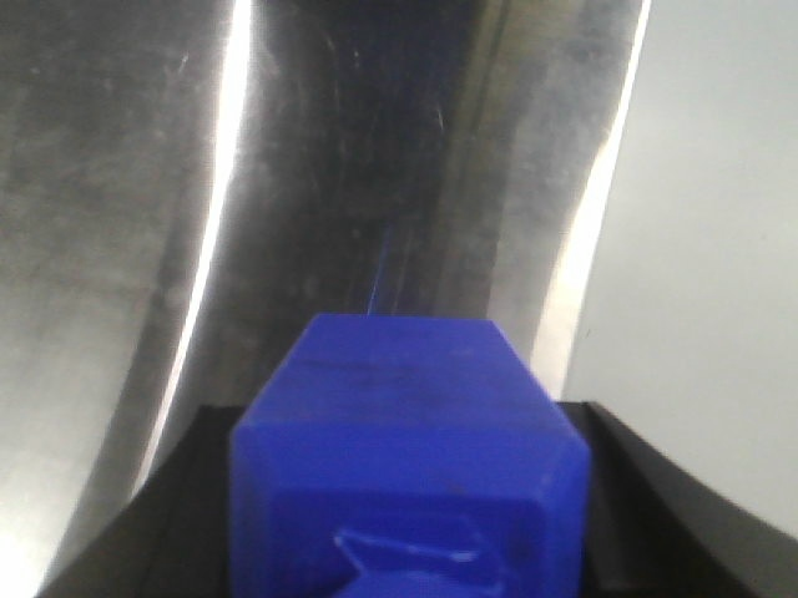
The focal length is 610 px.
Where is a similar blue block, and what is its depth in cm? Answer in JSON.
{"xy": [405, 412], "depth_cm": 7.8}
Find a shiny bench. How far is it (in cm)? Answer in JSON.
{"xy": [350, 150], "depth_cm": 21.7}
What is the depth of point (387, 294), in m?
0.214
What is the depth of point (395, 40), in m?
0.219
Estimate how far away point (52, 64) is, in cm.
21.6
